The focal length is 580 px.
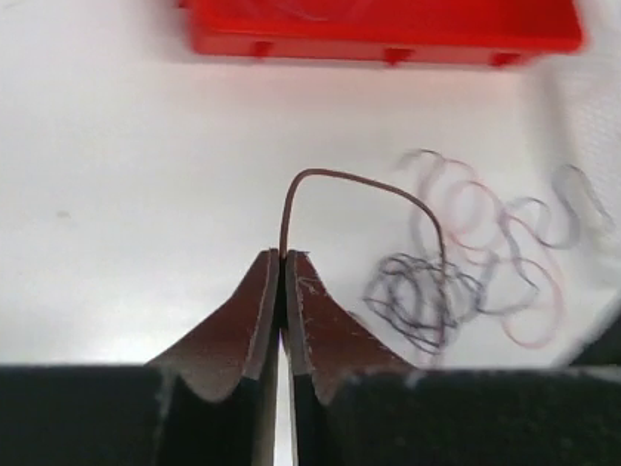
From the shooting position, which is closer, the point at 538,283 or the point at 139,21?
the point at 139,21

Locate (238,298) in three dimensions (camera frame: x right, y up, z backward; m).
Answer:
(-0.013, -0.012, -0.108)

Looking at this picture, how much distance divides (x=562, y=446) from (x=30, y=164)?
18.07 inches

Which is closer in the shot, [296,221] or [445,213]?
[296,221]

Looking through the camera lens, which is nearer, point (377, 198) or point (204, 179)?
point (204, 179)

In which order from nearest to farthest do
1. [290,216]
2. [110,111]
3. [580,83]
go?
1. [110,111]
2. [290,216]
3. [580,83]

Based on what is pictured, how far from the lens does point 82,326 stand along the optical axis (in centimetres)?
42.3

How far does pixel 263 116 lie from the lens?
1.705 feet

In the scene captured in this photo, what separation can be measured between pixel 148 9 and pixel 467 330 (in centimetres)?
41.9

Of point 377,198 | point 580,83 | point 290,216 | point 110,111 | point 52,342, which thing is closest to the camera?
point 52,342

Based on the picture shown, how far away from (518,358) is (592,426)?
600mm

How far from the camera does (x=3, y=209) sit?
0.41 meters

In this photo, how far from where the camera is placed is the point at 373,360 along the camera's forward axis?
8.1cm

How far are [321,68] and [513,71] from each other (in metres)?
0.25

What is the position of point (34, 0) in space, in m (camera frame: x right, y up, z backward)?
(-0.225, 0.189, -0.451)

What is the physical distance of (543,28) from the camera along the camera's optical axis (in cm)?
64.8

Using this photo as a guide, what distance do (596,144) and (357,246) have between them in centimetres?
33.7

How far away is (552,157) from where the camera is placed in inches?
26.31

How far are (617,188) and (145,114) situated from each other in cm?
54.3

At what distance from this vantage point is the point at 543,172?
0.66 m

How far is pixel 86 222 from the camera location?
437 mm

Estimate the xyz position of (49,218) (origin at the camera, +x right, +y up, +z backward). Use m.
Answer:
(-0.195, 0.011, -0.426)

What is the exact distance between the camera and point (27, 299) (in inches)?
16.15
